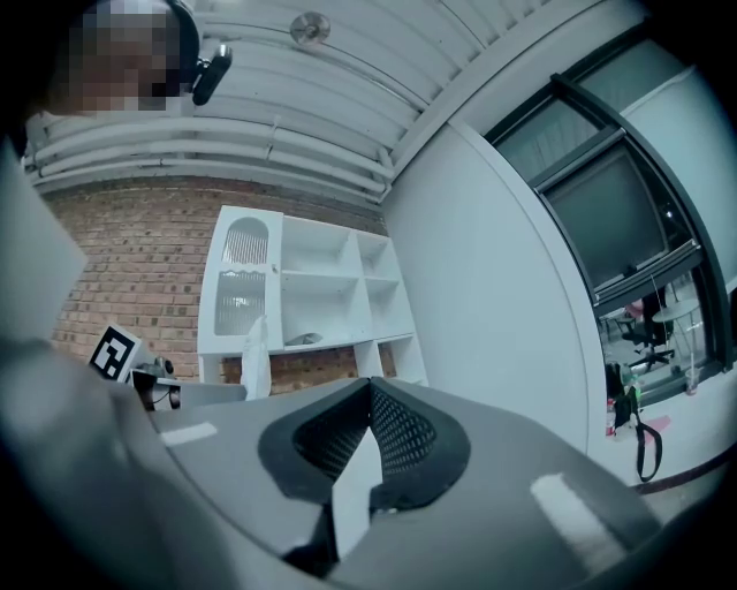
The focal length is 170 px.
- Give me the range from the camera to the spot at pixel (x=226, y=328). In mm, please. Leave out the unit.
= 505
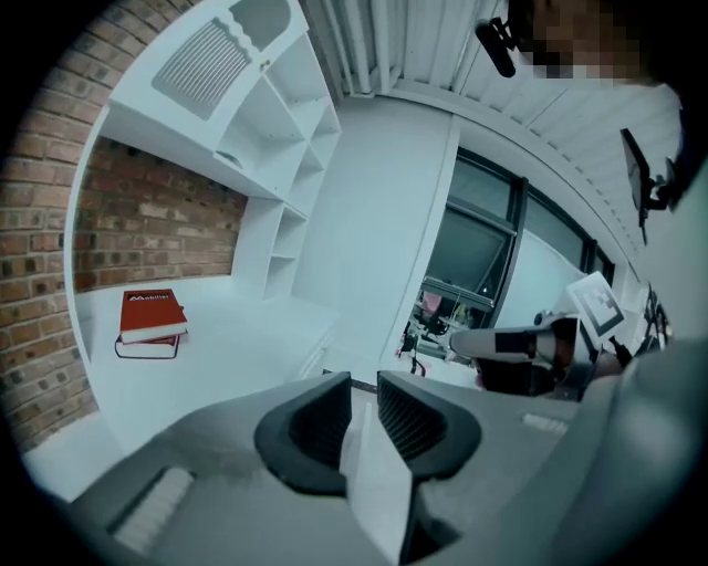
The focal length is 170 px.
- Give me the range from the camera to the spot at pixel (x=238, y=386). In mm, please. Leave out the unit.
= 288
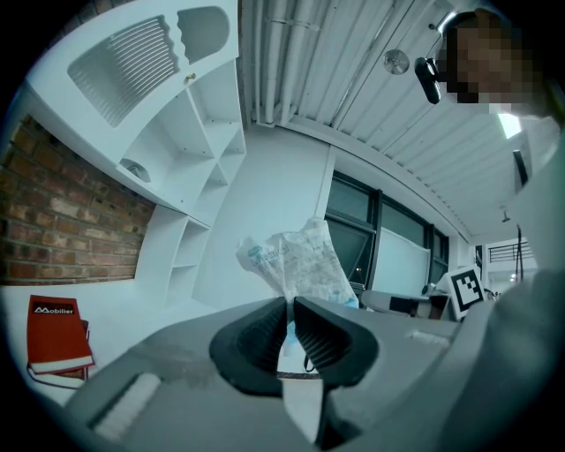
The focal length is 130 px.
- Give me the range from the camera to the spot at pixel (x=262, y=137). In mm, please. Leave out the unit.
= 1349
